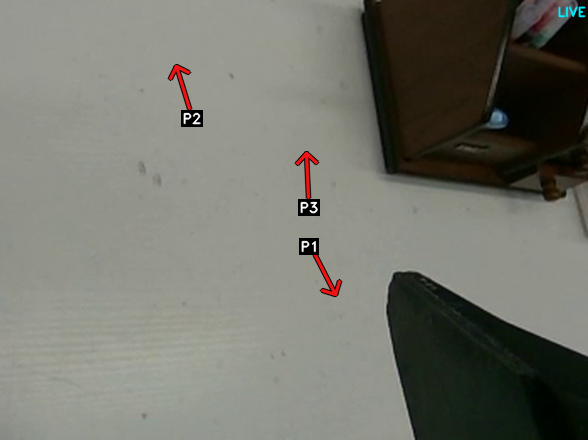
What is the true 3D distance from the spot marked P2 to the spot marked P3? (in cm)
10.5
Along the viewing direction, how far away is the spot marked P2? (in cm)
40.8
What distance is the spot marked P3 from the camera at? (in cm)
44.9
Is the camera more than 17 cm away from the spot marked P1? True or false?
true
